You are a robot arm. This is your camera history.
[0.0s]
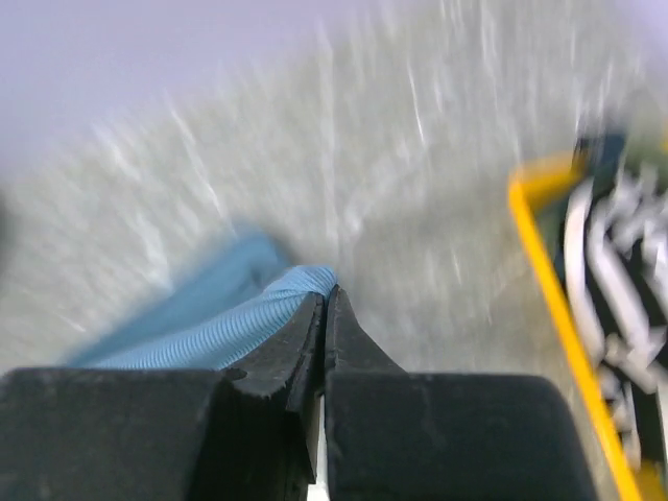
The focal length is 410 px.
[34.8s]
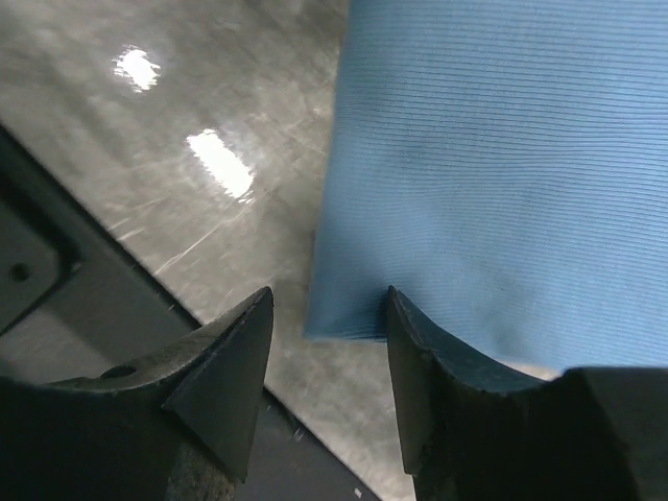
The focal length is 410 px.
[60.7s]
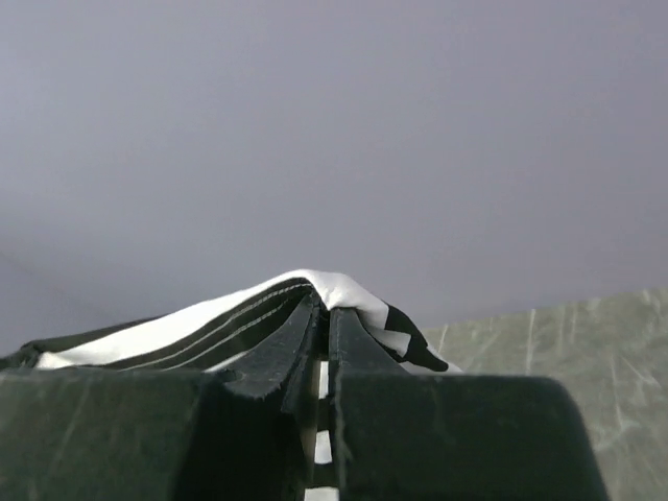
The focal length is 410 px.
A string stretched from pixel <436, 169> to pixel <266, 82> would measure 8.7 in.
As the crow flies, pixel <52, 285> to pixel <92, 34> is 22.5 in.
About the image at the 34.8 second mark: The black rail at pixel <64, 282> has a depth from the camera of 5.9 in.
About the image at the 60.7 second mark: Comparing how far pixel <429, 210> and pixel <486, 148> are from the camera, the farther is pixel <429, 210>.
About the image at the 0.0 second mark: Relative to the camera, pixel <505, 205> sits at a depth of 18.4 in.
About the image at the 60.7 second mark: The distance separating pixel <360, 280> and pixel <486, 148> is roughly 11.9 in.
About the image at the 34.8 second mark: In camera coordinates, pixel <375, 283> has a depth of 5.8 in.
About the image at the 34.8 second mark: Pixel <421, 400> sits 3.2 in from the camera.
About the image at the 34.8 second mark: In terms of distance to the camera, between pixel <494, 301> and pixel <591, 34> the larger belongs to pixel <494, 301>.
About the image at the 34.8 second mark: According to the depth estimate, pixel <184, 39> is 5.3 in from the camera.
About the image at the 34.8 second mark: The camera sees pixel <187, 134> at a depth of 5.6 in.
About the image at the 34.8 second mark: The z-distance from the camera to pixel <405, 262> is 5.8 in.
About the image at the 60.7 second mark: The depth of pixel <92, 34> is 16.7 in.
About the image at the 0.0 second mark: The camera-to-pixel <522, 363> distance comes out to 16.7 in.
